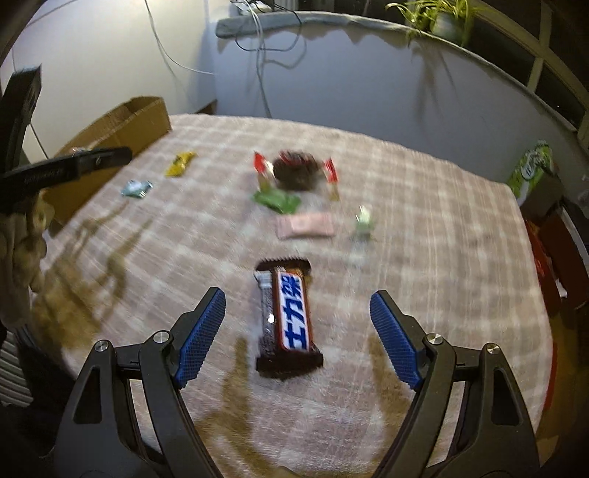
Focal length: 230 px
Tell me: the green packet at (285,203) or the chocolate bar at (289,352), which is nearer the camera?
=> The chocolate bar
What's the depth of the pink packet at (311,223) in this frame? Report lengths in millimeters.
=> Roughly 196mm
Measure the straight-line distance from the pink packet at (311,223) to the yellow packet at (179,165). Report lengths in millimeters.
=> Roughly 182mm
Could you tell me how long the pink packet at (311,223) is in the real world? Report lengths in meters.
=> Roughly 0.049m
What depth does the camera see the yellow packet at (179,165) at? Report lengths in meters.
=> Roughly 0.246m
